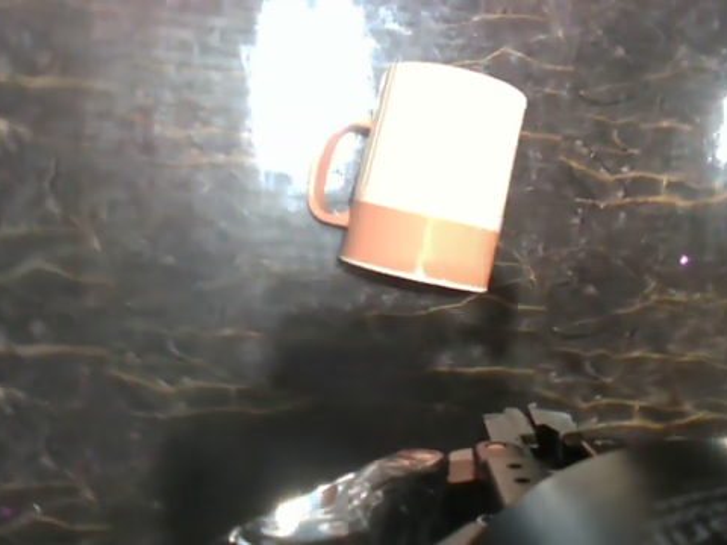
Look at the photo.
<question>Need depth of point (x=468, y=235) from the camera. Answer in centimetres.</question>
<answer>34.2 centimeters</answer>
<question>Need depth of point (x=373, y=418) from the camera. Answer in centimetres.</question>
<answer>42.5 centimeters</answer>
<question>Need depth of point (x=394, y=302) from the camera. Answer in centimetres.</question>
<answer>41.8 centimeters</answer>
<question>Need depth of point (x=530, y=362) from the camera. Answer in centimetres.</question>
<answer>43.0 centimeters</answer>
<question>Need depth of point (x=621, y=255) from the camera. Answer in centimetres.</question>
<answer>42.6 centimeters</answer>
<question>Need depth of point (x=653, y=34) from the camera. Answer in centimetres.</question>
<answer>41.0 centimeters</answer>
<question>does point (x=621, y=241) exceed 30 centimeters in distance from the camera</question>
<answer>Yes</answer>
